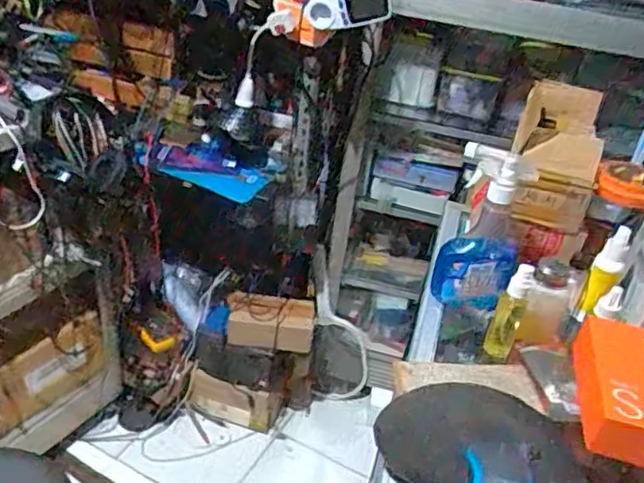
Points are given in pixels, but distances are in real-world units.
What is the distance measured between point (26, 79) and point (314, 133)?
23.94 inches

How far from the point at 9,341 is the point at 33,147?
47.3 centimetres

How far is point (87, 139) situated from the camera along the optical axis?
129.8cm

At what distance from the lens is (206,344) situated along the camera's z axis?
166.0 cm

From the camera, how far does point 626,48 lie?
132.7 centimetres

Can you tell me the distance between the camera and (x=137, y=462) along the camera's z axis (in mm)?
1647

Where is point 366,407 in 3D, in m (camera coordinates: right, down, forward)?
(0.129, 0.477, 1.827)

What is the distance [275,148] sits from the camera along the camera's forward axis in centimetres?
146.9

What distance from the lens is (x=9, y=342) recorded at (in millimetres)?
1402

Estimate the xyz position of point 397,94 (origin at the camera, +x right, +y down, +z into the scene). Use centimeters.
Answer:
(19.0, -37.3, 160.8)

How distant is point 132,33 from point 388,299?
0.989 meters

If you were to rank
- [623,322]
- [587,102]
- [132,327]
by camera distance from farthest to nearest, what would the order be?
1. [132,327]
2. [587,102]
3. [623,322]

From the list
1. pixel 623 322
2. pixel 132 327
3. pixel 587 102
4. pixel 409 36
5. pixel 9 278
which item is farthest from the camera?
pixel 132 327

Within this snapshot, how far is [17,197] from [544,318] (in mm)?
986

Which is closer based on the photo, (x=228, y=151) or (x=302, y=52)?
(x=302, y=52)

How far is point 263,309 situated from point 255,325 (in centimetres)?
5.0

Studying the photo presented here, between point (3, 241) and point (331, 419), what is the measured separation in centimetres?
98.7

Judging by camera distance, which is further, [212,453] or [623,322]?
[212,453]

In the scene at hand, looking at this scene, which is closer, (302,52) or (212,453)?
(302,52)

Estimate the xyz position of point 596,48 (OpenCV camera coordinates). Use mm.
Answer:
(587, -413, 1356)

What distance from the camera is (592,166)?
0.763m

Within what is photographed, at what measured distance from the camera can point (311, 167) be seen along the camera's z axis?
1.475 metres

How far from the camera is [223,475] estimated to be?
1.632 metres
